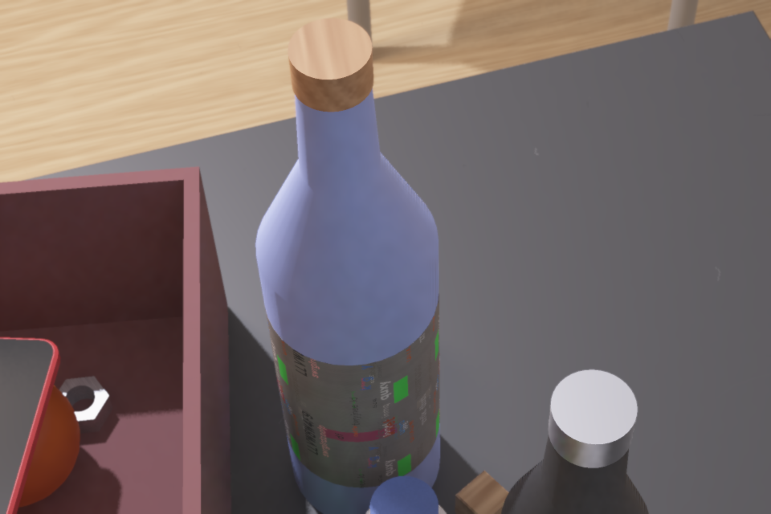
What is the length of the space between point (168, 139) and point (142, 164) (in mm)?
932

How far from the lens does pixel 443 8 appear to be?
193.9 cm

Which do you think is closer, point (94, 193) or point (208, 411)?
point (208, 411)

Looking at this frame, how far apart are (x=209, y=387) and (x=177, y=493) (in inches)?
3.50

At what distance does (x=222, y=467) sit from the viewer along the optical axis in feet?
2.422

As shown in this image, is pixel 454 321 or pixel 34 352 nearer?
pixel 34 352

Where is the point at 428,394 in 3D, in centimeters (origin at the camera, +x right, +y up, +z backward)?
(2.0, -6.3, -69.5)

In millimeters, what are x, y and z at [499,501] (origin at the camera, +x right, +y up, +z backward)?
(56, -119, -745)

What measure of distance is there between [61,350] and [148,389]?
0.184ft

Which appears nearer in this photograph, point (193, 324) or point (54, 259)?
point (193, 324)

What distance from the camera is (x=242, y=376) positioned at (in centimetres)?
81.5

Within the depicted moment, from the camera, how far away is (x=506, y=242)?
862 mm

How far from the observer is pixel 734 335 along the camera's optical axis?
2.692ft

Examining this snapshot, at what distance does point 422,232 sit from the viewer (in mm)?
618

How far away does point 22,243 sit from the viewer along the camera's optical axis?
772 mm

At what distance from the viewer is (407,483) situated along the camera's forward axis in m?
0.672

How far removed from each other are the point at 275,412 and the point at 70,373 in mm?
114
